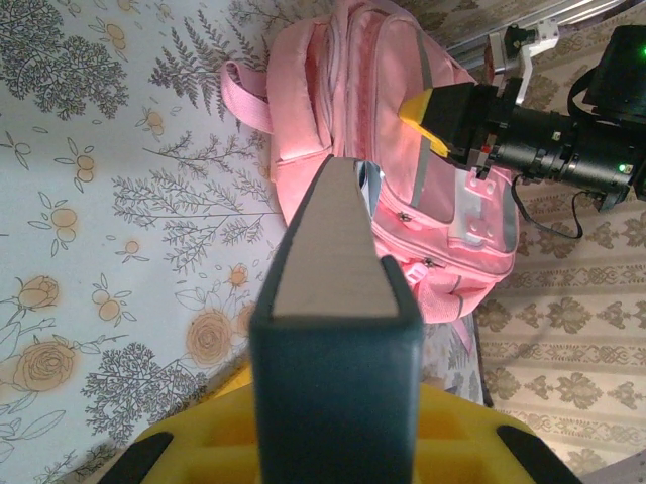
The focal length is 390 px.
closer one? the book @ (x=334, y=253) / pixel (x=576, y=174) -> The book @ (x=334, y=253) is in front.
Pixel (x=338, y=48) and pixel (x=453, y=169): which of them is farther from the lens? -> Pixel (x=453, y=169) sits farther back.
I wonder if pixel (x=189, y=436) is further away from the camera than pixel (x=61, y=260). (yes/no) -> no
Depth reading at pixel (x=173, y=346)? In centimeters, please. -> About 27.2 cm from the camera.
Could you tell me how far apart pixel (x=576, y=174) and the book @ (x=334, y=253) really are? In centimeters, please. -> The distance is about 33.8 cm.
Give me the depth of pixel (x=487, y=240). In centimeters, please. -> Depth: 46.5 cm.
